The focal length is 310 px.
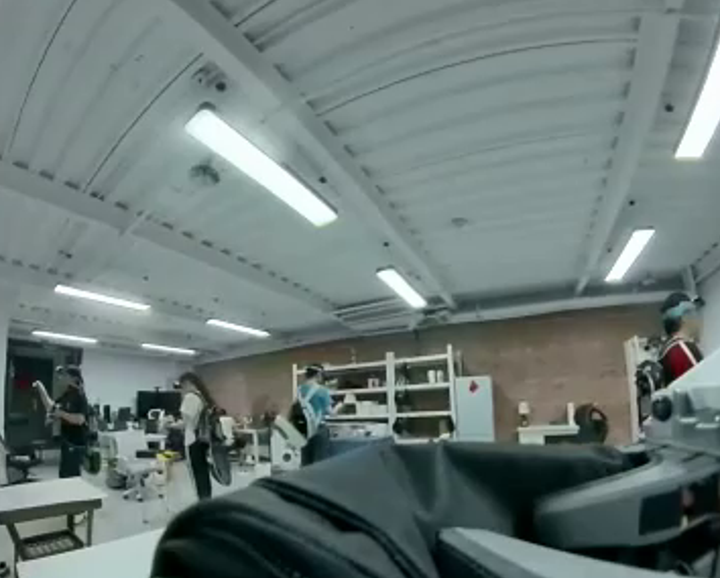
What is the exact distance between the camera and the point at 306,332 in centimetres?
544.3

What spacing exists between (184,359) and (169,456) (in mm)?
3266

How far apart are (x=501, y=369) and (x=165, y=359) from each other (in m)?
6.187

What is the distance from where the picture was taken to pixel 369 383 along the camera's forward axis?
4.886 metres

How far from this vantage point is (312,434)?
9.126ft

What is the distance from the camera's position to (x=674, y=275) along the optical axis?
326.0 centimetres

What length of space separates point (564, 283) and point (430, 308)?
83.63 inches

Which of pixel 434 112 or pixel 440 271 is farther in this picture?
pixel 440 271

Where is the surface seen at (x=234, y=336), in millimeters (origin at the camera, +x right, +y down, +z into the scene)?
(-2237, 771, 5357)

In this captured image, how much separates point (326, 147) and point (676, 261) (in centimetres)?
453.0

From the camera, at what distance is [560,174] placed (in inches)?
87.29

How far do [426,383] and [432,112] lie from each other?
3.550 m

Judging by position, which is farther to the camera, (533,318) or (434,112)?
(533,318)

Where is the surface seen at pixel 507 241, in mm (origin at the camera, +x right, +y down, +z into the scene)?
(1594, -591, 3229)

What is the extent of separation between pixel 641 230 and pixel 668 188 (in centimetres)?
51.7

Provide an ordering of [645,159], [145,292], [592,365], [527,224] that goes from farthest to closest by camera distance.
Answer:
[145,292]
[592,365]
[527,224]
[645,159]

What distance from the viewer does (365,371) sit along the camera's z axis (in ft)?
16.362

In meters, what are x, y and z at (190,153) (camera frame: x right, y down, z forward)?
(-1.217, -1.017, 2.160)

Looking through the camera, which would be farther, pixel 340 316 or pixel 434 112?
pixel 340 316

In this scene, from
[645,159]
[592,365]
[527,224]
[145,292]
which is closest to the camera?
[645,159]

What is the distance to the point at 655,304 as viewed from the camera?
11.568ft

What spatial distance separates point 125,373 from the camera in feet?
15.973

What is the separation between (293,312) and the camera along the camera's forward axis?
17.175ft
